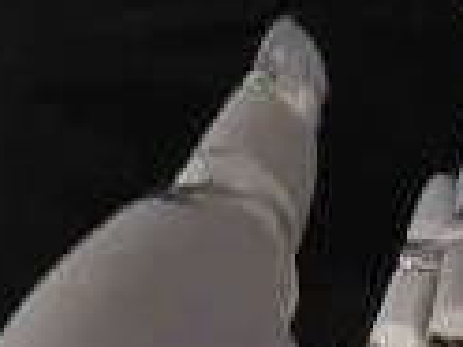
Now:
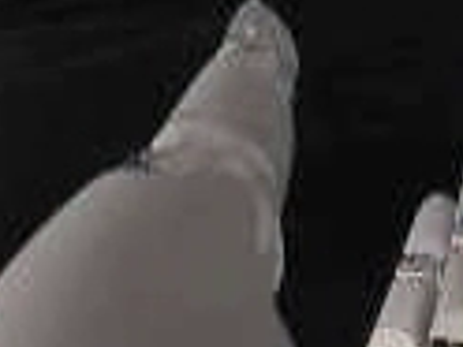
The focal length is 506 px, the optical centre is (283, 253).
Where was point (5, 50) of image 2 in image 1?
out of view
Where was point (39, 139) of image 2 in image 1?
[38, 11]
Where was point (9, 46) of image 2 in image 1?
out of view
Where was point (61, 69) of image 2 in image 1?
out of view
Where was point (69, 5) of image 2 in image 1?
out of view
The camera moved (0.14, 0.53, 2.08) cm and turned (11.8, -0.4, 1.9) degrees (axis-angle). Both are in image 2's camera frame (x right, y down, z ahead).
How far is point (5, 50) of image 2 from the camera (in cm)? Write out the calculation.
Match in image 1: out of view, so can't triangulate
Depth ≈ 125.4 cm
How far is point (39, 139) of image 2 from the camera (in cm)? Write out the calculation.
Match in image 1: (38, 11)
Lens distortion: too large to triangulate
Depth ≈ 103.3 cm
